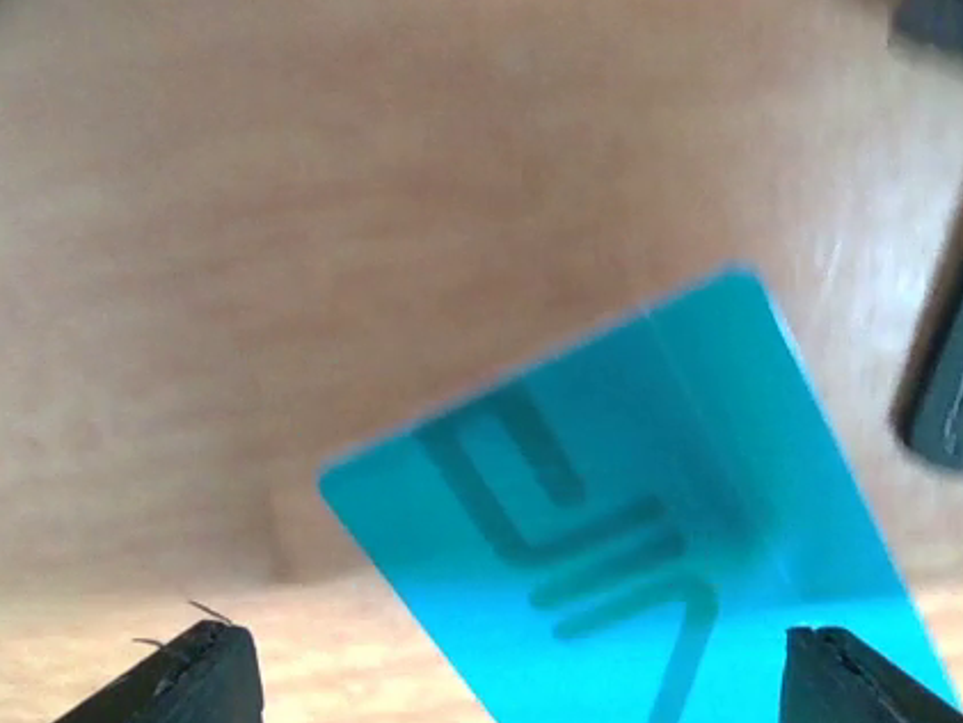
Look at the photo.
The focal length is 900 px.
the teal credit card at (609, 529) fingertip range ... 1.9 centimetres.
